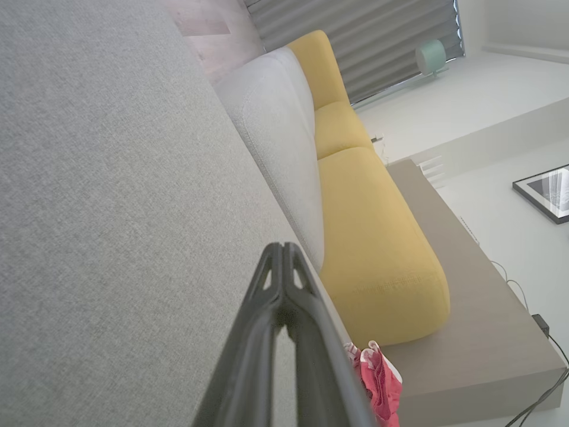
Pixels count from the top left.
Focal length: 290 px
Of the surface at (458, 391) and the surface at (498, 54), the one with the larger depth is the surface at (498, 54).
The depth at the surface at (111, 168) is 0.20 m.
The surface at (458, 391) and the surface at (327, 254) sit about 0.56 m from each other.
